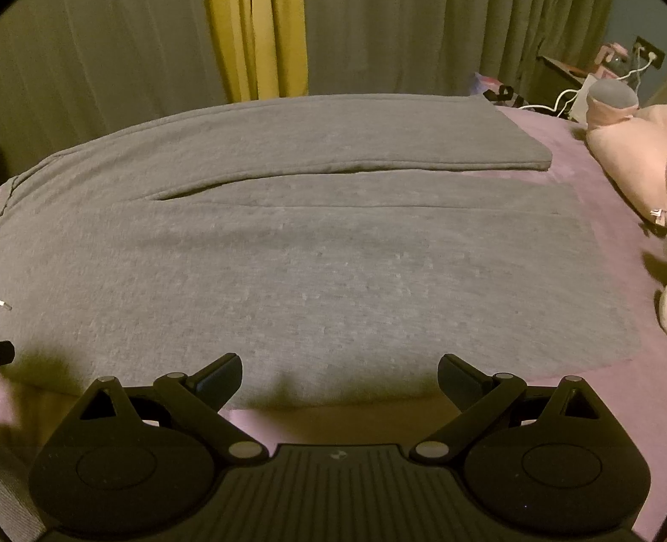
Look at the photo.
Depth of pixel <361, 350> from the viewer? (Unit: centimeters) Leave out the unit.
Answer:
23.1
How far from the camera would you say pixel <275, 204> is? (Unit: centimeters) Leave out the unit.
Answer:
30.7
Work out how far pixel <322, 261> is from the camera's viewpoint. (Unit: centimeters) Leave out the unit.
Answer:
27.5
